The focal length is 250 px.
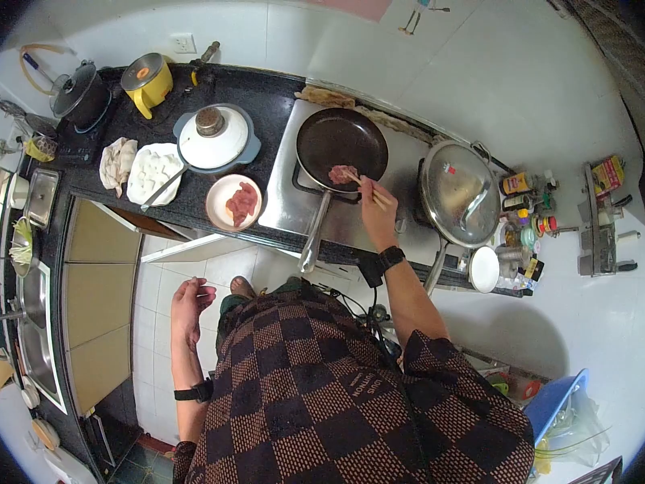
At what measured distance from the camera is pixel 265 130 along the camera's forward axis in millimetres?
705

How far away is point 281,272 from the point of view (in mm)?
1429

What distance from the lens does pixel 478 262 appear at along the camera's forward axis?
886 millimetres

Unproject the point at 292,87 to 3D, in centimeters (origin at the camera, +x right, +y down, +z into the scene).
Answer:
(-10.4, -53.2, 72.9)

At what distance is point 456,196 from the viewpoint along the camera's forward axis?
616 millimetres

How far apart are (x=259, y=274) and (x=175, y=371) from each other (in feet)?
3.41

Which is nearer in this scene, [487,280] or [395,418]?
[395,418]

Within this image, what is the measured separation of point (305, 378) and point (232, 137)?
572 mm

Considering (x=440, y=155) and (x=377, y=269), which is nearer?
(x=377, y=269)

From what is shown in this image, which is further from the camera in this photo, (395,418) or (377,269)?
(377,269)

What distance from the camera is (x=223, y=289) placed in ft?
4.30

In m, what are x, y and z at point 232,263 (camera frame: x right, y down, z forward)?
(-0.535, 0.130, 1.396)

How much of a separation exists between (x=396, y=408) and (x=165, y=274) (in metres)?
1.49

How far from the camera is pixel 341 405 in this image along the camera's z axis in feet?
0.72

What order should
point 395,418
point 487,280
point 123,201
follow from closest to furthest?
point 395,418
point 123,201
point 487,280

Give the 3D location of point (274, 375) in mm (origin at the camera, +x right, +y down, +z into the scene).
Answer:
(-61, 170, 278)

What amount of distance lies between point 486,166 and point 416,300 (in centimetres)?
58.3

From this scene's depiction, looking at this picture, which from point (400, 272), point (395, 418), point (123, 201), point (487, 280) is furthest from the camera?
point (487, 280)

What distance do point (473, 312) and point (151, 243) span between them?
1.92 m

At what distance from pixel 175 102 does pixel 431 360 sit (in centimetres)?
101.5

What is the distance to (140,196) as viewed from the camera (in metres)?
0.61

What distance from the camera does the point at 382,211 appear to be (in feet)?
1.66

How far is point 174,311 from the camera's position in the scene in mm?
408
